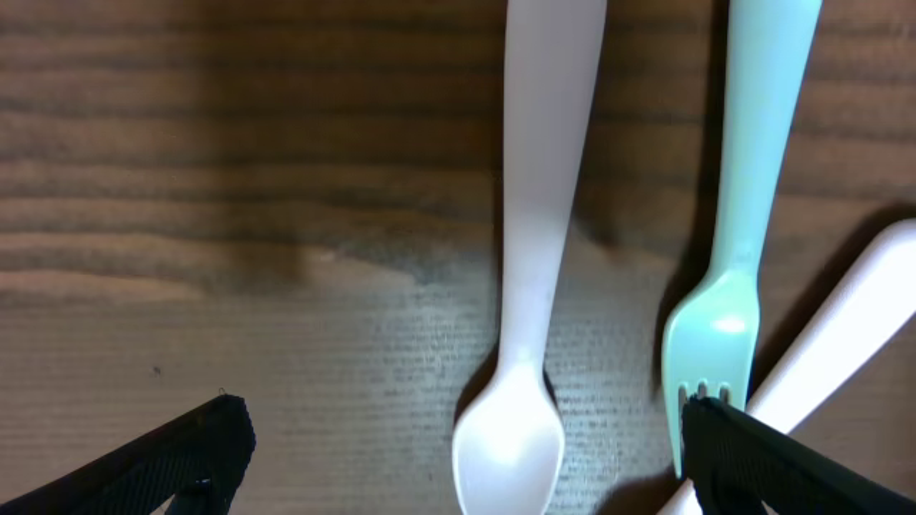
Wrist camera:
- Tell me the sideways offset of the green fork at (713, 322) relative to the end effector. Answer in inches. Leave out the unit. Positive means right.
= +2.7
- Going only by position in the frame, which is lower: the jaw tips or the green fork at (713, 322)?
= the jaw tips
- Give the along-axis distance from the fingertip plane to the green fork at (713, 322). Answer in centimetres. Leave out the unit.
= 3.3
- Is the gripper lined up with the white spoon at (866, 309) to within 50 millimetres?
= no
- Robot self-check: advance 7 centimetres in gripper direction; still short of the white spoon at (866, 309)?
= no
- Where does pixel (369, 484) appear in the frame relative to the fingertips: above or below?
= below
